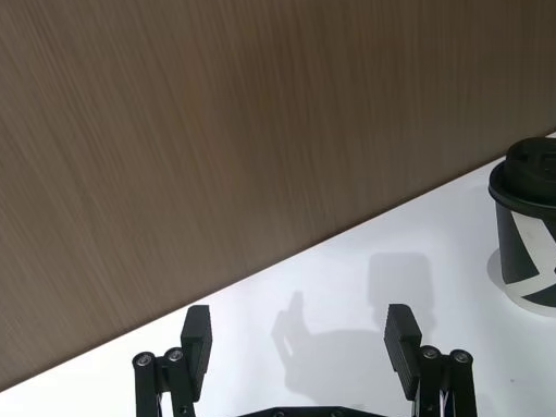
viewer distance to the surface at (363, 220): 47 centimetres
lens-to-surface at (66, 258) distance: 34 centimetres
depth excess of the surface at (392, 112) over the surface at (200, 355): 28 centimetres
